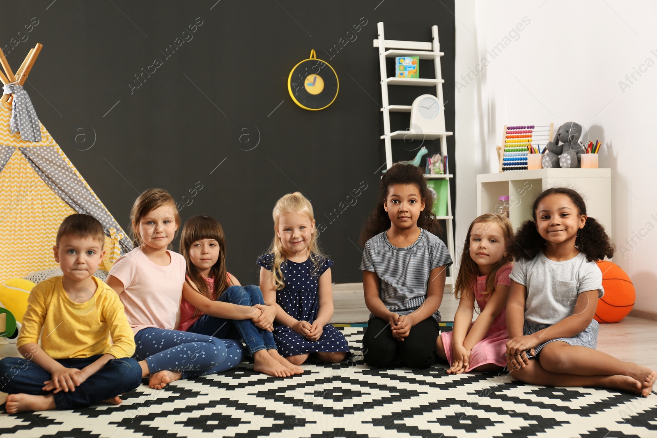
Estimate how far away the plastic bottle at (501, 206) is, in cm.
301.2
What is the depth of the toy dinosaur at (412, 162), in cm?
334.8
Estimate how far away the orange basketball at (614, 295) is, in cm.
222.3
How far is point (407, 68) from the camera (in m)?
3.381
